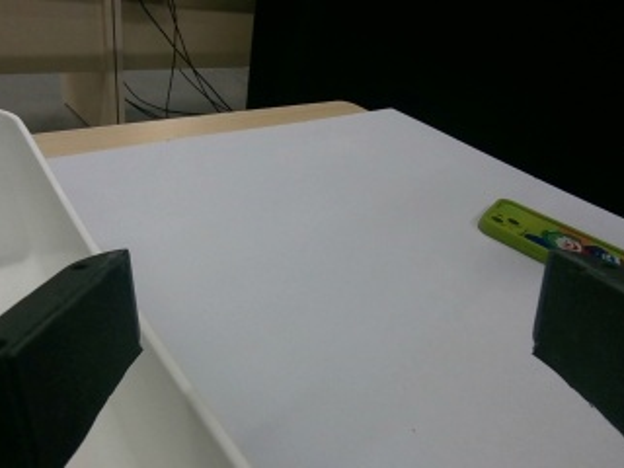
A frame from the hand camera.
distance from camera to the point at (316, 201) (cm): 41
further back: the point at (346, 192) or the point at (153, 303): point at (346, 192)
viewer distance to the point at (65, 47) (cm): 144
farther from lens, the point at (270, 238) or the point at (151, 39): point at (151, 39)
